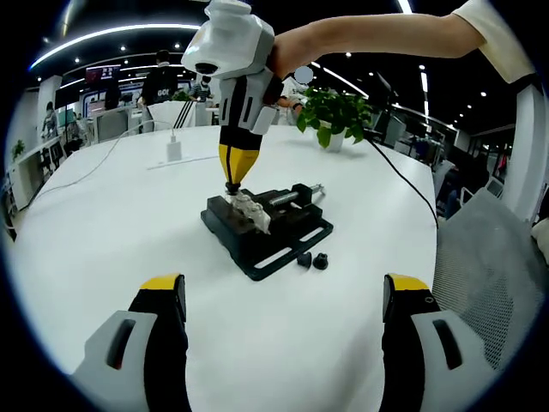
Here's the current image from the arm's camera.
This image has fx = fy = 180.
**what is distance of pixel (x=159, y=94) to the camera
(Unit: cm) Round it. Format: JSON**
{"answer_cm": 146}

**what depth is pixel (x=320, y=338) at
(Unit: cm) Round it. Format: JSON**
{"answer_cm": 12}

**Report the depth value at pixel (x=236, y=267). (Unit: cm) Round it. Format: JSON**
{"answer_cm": 18}

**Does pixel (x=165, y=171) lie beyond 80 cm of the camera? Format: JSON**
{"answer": false}

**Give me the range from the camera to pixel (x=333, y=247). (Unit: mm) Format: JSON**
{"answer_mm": 232}

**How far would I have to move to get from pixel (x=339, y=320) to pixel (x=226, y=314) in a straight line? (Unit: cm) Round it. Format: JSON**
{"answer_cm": 10}

